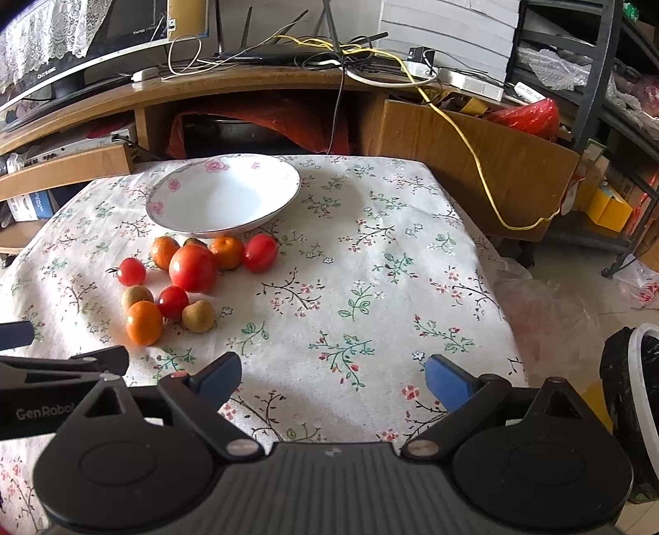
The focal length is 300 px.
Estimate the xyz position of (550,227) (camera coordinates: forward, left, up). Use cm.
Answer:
(69.7, -61.9, 16.7)

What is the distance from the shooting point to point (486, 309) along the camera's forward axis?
251 millimetres

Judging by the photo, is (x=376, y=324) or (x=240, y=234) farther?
(x=240, y=234)

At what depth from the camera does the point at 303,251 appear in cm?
30.1

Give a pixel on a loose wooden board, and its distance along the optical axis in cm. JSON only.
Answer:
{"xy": [470, 164], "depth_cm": 46.4}

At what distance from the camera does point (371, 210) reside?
354 mm

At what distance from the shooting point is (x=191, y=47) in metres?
0.598

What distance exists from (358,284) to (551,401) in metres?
0.214

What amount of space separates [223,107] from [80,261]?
0.373 meters

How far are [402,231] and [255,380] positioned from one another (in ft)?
0.707

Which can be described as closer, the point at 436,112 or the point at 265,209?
the point at 265,209

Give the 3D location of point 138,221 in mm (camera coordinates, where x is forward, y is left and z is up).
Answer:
(322, 241, 81)

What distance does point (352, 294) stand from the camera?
10.45 inches

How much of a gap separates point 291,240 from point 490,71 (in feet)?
2.714

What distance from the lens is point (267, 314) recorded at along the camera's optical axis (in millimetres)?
247

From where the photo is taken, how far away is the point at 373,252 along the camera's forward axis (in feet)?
0.991

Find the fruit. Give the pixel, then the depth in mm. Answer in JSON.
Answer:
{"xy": [193, 268], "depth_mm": 232}

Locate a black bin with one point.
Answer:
(630, 395)

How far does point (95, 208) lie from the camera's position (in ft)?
1.093
